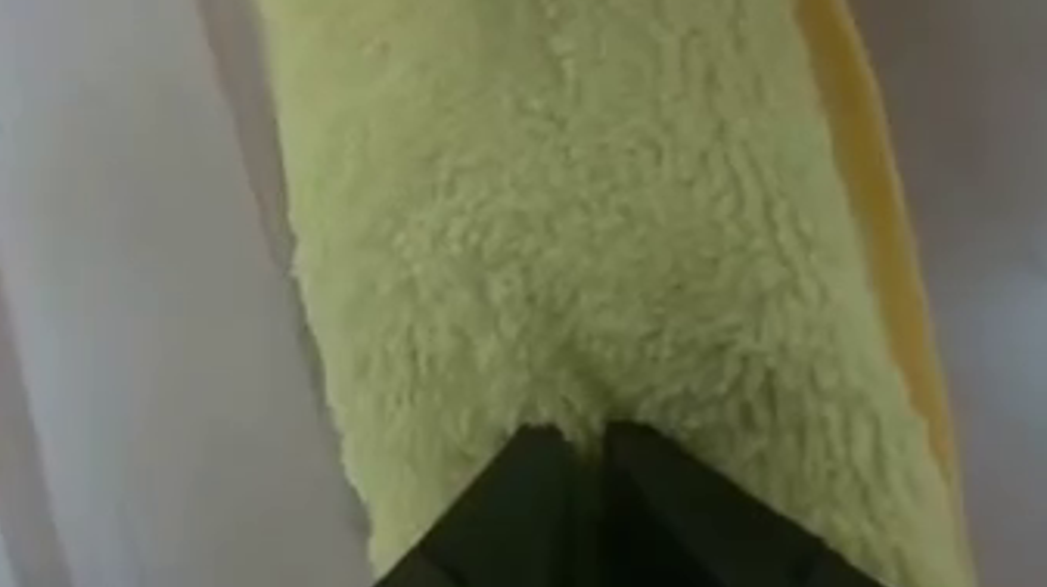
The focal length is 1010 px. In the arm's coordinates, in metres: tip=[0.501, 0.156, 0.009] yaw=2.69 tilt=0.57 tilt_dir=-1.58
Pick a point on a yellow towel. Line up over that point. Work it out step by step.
Yellow towel: at (588, 259)
Spot straight below the gripper: (597, 454)
Gap right in the image ≈ 0.002 m
Gap up in the image ≈ 0.020 m
Image right, in the arm's axes = (cos(yaw), sin(yaw)) = (cos(2.69), sin(2.69)) = (-0.900, 0.436)
Image up, in the arm's axes = (-sin(yaw), cos(yaw)) = (-0.436, -0.900)
Move = gap right × image right + gap up × image up = 0.002 × (-0.900, 0.436) + 0.020 × (-0.436, -0.900) = (-0.011, -0.017) m
New position = tip + move = (0.501, 0.156) + (-0.011, -0.017) = (0.490, 0.139) m
Distance to move = √((-0.011)² + (-0.017)²) = 0.02025 m
Already lined up (within 0.02 m)? 0.02025 ≥ 0.02, so no
